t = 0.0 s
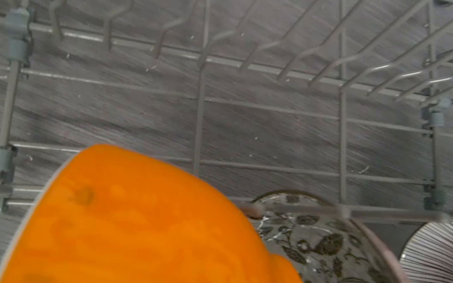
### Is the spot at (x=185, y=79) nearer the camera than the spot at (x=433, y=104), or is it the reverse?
The spot at (x=185, y=79).

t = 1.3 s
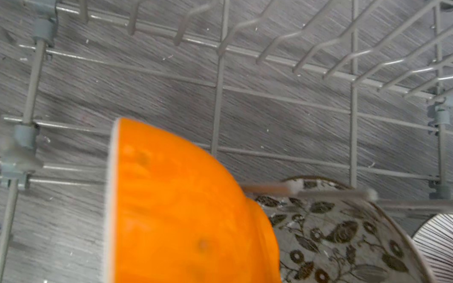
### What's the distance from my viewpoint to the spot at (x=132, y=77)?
0.201 meters.

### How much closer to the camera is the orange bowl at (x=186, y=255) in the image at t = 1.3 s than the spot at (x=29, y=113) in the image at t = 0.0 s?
0.101 meters.

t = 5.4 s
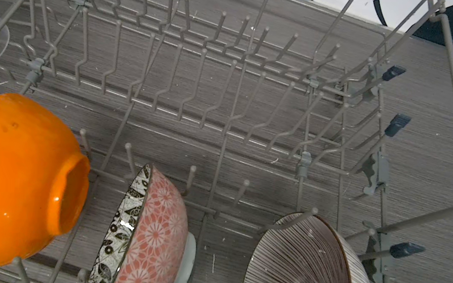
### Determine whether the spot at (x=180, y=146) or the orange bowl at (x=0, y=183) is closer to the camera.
The orange bowl at (x=0, y=183).

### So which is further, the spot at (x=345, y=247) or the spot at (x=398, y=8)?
The spot at (x=398, y=8).

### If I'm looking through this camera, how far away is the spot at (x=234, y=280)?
0.286 meters.

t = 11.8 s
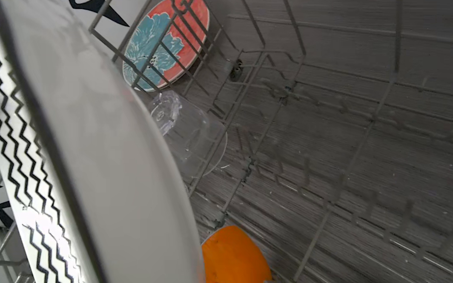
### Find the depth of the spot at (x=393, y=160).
0.332 meters.

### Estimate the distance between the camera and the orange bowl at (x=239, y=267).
0.242 meters.

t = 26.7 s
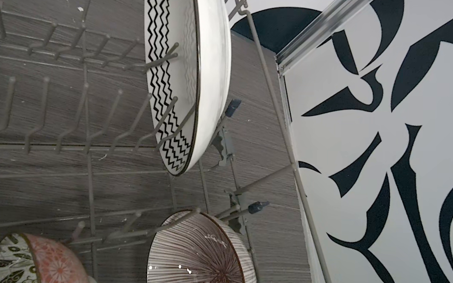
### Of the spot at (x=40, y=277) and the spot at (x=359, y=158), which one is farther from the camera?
The spot at (x=359, y=158).

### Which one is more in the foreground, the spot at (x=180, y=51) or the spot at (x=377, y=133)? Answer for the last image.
The spot at (x=180, y=51).

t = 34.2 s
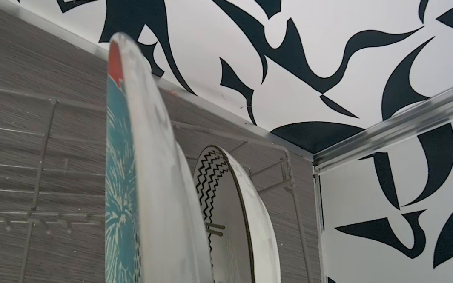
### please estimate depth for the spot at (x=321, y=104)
0.556 meters.

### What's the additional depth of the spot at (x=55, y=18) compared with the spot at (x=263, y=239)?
0.216 meters.

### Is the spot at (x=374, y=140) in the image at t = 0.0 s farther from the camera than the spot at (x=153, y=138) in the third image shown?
No.

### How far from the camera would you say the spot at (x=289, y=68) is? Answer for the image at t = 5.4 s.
0.418 meters.

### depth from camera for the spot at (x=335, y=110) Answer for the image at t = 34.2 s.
0.566 meters.

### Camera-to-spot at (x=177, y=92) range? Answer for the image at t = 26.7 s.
0.306 meters.

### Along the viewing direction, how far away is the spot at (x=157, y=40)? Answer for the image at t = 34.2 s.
0.450 meters.

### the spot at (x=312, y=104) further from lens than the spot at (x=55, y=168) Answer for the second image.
Yes.

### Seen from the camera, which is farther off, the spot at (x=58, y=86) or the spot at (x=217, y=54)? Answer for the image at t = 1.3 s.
The spot at (x=217, y=54).

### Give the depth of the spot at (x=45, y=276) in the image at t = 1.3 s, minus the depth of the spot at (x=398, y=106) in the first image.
-0.106 meters.

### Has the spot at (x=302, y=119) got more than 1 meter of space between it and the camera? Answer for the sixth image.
No.

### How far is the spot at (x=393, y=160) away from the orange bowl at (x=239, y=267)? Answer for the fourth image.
0.210 meters.

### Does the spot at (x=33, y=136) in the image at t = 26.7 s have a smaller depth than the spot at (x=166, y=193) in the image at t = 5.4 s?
No.

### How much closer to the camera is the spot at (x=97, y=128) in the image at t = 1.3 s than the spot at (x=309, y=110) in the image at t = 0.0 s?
0.054 meters.

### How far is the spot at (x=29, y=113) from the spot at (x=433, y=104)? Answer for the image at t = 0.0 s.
0.332 meters.

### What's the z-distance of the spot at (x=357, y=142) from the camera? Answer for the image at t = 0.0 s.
0.255 meters.

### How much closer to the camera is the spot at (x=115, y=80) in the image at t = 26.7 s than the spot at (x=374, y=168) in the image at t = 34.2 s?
0.233 meters.

